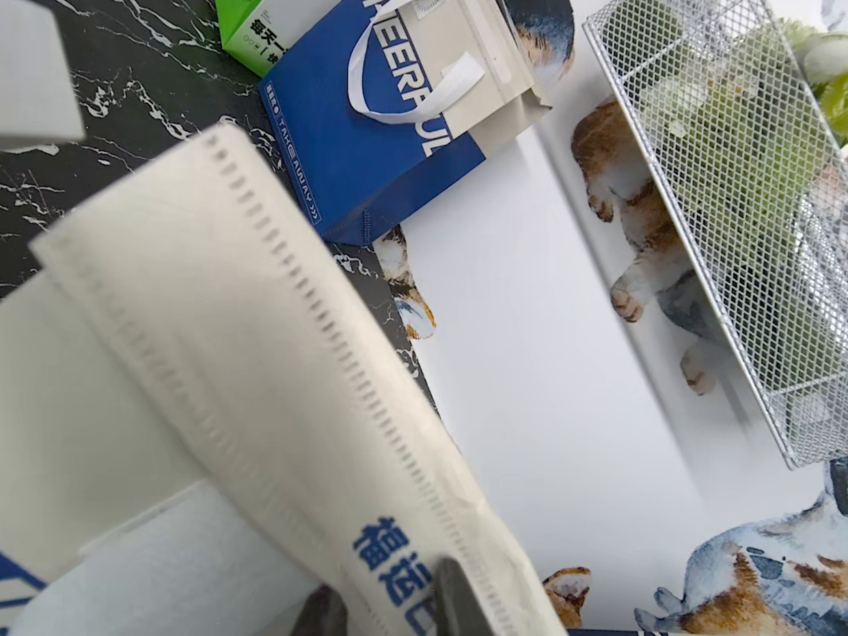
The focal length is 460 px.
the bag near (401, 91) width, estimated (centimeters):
26.3
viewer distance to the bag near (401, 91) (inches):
18.1
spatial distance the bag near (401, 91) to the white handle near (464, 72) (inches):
2.8
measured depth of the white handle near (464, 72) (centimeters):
42.0
